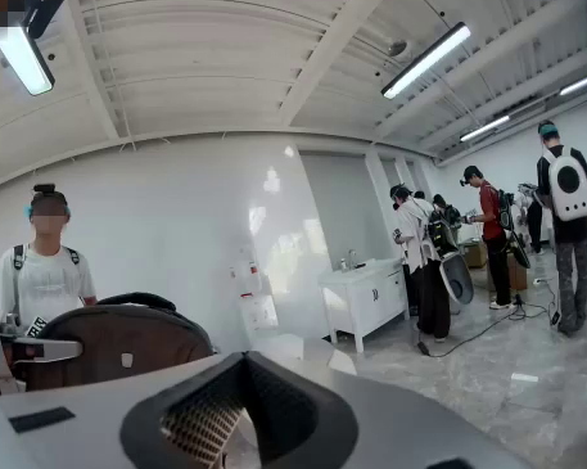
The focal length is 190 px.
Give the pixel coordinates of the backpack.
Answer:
[111,345]

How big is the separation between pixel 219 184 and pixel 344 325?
203.2cm

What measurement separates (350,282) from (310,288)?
0.508m

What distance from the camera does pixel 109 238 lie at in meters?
1.307

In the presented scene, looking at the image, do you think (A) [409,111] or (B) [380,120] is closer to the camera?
(A) [409,111]

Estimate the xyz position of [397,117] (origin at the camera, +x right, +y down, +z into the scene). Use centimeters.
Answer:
(173.8, -187.8, 288.3)

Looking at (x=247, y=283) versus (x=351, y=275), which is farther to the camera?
(x=351, y=275)

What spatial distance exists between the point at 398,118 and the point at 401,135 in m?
0.938

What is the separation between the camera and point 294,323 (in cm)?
200.8

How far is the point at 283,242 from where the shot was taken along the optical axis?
2.153 meters

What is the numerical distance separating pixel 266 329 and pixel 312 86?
92.74 inches

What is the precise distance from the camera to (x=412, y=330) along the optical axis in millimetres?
1971

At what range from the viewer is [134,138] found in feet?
4.814

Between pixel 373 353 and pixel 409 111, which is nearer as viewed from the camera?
pixel 373 353

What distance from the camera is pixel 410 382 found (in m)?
1.163

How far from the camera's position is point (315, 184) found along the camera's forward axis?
2785 millimetres

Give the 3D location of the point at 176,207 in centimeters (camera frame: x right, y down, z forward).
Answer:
(-113.3, -28.9, 168.2)

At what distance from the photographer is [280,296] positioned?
1.998 meters
